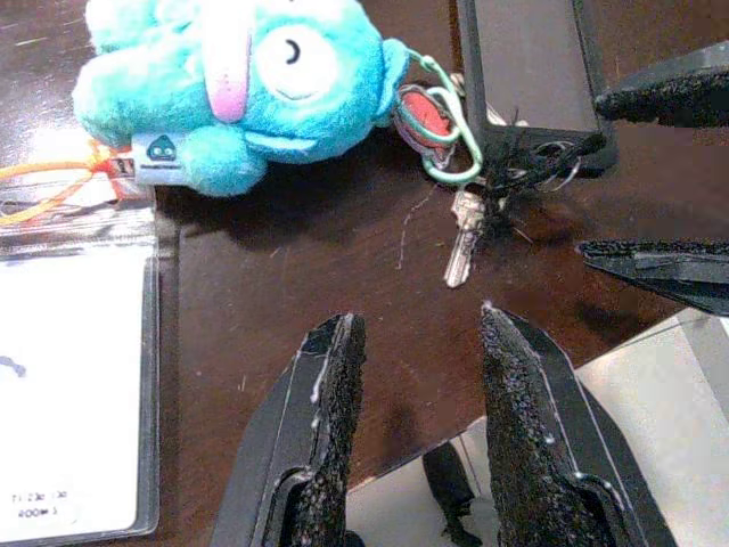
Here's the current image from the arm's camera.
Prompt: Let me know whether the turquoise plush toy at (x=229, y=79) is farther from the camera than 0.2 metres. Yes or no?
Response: no

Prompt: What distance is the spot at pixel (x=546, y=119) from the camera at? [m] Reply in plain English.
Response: It's roughly 0.191 metres from the lens.

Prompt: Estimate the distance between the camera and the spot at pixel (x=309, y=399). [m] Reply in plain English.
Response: Around 0.076 metres.

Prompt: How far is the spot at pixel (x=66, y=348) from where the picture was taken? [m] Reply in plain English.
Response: It's roughly 0.137 metres from the lens.

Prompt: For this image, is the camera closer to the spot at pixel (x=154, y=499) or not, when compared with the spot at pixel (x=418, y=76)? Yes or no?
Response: yes

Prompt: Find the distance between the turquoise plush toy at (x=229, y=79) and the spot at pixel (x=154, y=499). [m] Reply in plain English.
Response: Estimated: 0.122 metres.

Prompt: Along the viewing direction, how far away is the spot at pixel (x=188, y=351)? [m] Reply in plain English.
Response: About 0.148 metres.

